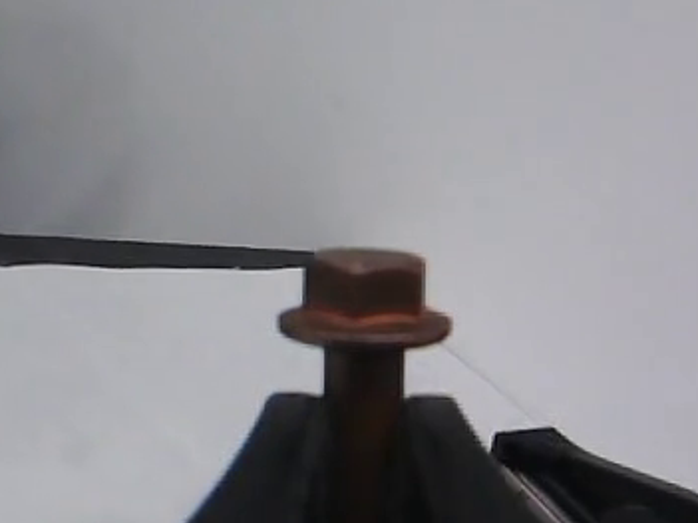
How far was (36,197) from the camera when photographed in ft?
4.05

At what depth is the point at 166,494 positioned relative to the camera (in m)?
0.49

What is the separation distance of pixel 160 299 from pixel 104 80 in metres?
0.56

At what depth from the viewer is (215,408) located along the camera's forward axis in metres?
0.59

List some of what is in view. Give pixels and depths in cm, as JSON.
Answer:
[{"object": "copper-brown bolt", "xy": [356, 315], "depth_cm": 11.2}]

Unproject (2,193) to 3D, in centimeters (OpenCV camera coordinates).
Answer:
(-44.9, -8.8, 127.5)

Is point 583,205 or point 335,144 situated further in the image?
point 335,144

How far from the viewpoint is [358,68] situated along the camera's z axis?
3.052 ft

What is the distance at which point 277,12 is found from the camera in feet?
3.27

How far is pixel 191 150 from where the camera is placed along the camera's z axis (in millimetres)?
1079

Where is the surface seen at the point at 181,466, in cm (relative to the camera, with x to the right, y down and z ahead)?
(-8.7, 10.6, 51.9)

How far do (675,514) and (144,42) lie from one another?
101.0 cm

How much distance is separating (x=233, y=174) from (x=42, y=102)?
34.0 cm

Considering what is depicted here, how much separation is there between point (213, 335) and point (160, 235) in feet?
1.52

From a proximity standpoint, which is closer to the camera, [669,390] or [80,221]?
[669,390]

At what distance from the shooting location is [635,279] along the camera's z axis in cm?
75.9

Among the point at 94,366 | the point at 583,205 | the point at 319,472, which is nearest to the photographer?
the point at 319,472

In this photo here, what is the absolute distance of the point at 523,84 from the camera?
814 millimetres
